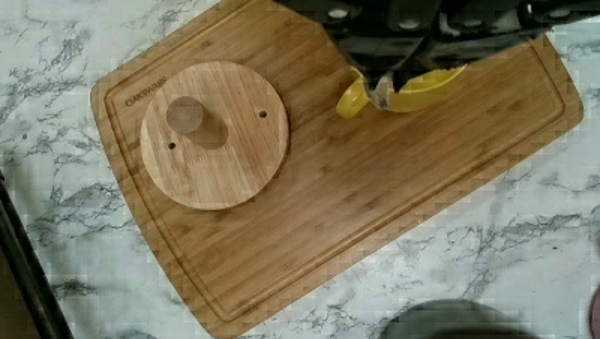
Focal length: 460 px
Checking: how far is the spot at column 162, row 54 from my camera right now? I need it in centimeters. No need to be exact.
~48 cm.
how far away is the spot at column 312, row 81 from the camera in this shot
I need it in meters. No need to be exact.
~0.45 m.
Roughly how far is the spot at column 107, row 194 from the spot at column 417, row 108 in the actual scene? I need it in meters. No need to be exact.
~0.32 m.
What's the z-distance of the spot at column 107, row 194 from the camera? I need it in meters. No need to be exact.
~0.48 m.
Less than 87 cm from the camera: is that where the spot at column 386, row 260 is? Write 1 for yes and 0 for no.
1
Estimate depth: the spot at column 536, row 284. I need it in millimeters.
~413 mm.
